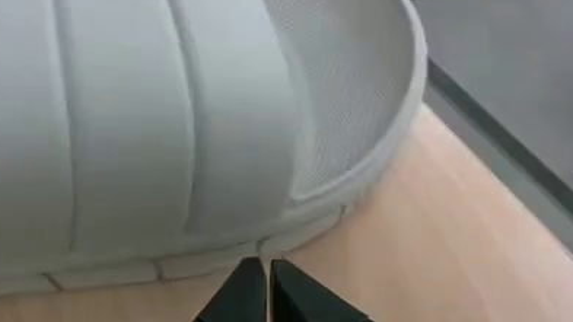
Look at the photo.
As far as I can tell, pixel 64,262 is 9.9 cm from the camera.
From the lens, pixel 496,137 is about 162.7 cm away.
The scene depth at pixel 394,177 is 15.3 cm.
Of pixel 457,0 and pixel 489,110, the one nearer the lens is pixel 489,110.
The distance between the lens and pixel 9,158 is 7.9 cm.
The distance from the camera to pixel 120,147 comes out to 9.2 cm.
Going straight from pixel 394,177 to pixel 489,110 covers 168.3 cm.
